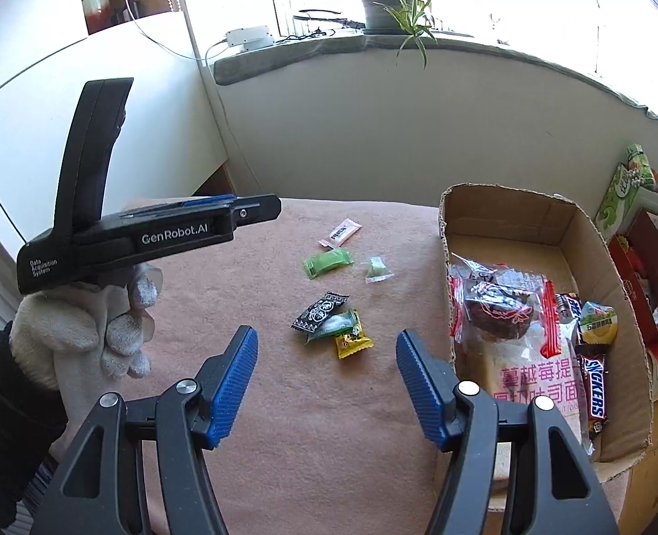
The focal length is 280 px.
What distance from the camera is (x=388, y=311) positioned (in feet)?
0.772

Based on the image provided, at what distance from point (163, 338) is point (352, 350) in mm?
193

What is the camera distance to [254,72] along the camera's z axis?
565mm

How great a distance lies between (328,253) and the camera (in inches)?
11.21

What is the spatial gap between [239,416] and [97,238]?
164mm

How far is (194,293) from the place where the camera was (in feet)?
0.915

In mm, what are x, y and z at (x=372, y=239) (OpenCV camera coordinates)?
(46, -30, 295)

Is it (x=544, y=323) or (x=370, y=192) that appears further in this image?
(x=370, y=192)

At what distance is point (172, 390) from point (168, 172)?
0.698 meters

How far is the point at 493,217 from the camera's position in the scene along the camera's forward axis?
252mm

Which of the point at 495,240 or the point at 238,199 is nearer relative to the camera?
the point at 238,199

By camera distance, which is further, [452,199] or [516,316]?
[452,199]

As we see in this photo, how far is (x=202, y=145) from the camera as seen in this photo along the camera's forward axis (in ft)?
2.276

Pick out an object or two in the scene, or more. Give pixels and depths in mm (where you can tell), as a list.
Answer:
- green packet [328, 263]: 275 mm
- red box [649, 265]
- cardboard box [447, 229]
- small clear green candy [377, 269]
- black packet [319, 311]: 229 mm
- pale pink packet [340, 232]: 303 mm

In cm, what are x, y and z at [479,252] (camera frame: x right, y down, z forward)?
(15.4, -1.5, 25.6)

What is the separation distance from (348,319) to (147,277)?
0.155 metres

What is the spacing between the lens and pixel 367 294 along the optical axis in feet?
0.823

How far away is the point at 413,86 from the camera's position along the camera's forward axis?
1.663ft
